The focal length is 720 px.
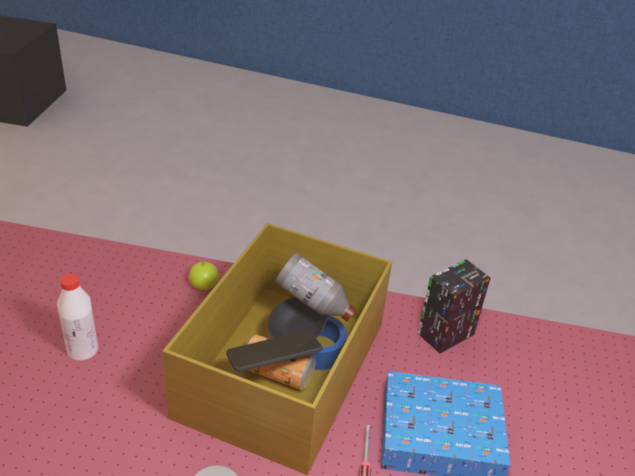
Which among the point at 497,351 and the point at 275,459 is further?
the point at 497,351

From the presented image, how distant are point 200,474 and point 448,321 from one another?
528 mm

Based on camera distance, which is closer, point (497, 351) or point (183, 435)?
point (183, 435)

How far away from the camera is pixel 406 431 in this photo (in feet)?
3.890

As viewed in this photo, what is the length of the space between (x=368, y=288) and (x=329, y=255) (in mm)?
100

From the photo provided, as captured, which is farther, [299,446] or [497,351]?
[497,351]

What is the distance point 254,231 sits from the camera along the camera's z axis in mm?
2815

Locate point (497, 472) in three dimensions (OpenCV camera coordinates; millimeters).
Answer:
(290, 378, 1163)

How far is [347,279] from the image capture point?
1412 millimetres

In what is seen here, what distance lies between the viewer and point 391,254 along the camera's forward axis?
108.75 inches

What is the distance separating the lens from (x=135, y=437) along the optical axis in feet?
3.956

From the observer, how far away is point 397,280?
2644mm

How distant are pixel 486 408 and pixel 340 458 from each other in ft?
0.868

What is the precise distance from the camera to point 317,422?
1.117m

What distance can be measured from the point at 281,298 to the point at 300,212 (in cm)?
146.1

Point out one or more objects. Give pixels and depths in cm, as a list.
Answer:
- box (452, 305): 132.7 cm
- bottle (76, 319): 126.7 cm
- phone (273, 351): 124.6 cm

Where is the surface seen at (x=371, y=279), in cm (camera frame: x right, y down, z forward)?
(10.3, 8.0, 138.8)

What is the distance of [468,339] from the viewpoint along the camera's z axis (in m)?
1.443
